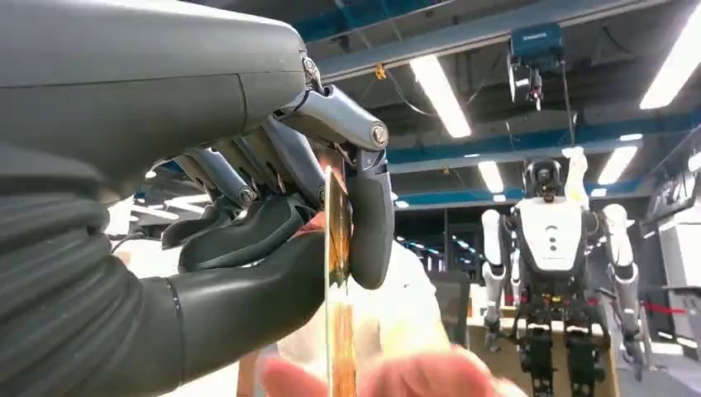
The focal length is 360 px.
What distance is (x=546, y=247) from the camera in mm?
1452
